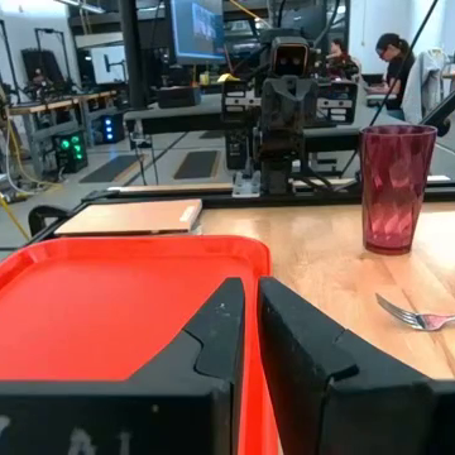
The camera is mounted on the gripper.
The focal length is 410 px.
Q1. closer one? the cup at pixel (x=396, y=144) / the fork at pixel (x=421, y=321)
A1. The fork.

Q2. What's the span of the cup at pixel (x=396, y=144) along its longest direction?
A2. About 16.7 cm.

